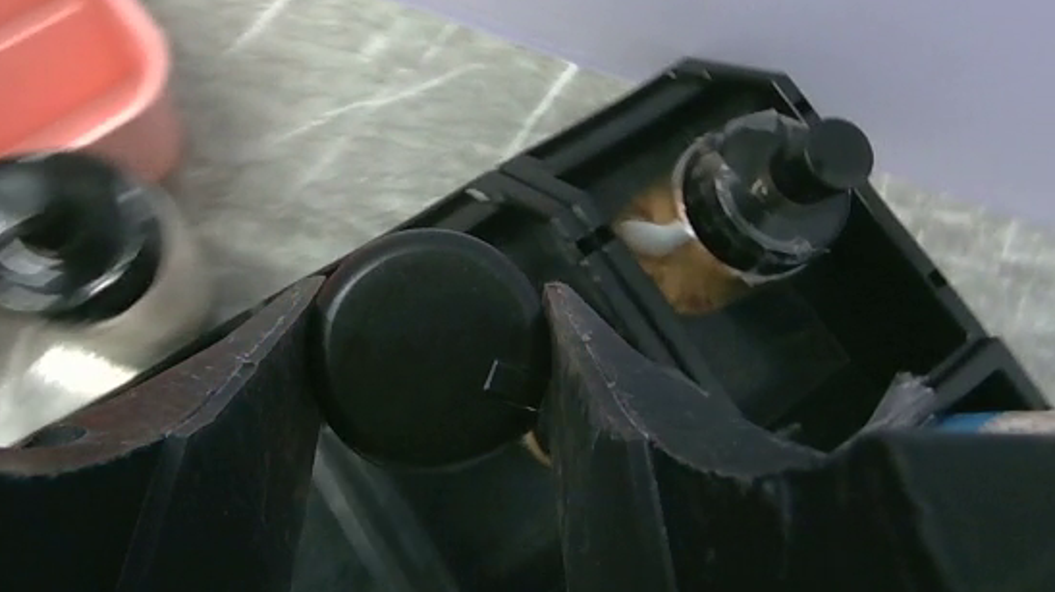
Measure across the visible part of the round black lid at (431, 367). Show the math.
Physical size ≈ 4.0 cm
Endpoints: (431, 228), (431, 467)
Size in pixels = 467 − 228 = 239 px
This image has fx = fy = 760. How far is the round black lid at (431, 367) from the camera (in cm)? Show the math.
Depth = focal length × physical size ÷ size in pixels = 760 × 4.0 ÷ 239 = 12.7 cm
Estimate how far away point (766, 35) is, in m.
0.352
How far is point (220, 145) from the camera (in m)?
0.369
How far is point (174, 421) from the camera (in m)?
0.081
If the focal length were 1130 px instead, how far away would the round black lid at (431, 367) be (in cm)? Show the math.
Depth = focal length × physical size ÷ size in pixels = 1130 × 4.0 ÷ 239 = 18.9 cm
